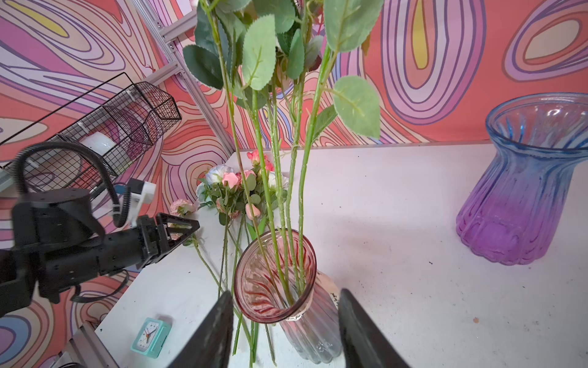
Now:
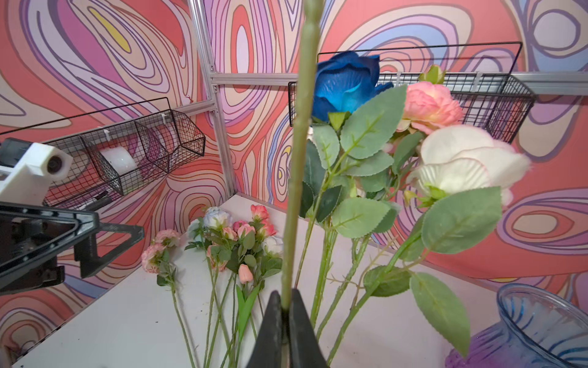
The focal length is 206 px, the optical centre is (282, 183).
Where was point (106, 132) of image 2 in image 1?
[80, 124]
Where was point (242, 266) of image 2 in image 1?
[247, 205]
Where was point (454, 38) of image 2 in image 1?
out of view
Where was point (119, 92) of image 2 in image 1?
[75, 82]
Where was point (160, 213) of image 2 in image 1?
[169, 189]
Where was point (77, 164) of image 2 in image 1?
[70, 162]
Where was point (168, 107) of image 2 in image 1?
[130, 82]
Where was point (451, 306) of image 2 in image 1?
[364, 97]
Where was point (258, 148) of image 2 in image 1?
hidden
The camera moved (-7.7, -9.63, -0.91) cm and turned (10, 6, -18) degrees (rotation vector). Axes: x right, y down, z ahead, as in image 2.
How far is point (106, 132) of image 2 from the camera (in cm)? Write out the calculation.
In image 1: (80, 124)
Lens distortion: small
Corrected for the turn = (80, 124) rotated by (-10, -6, 18) degrees = (73, 92)
Disparity in y = 92 - 132 = -40 px
Pixels from centre = 92 - 183 = -91 px
Depth = (focal length × move down - pixels from centre × move ahead) / disparity = (206 × (-9.63) - (-91) × (-0.91)) / (-40) = (-1983.78 - 82.81) / (-40) = -2066.59 / (-40) = 51.7 cm
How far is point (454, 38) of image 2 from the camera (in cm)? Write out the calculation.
In image 1: out of view, so can't triangulate
Depth ≈ 40.8 cm
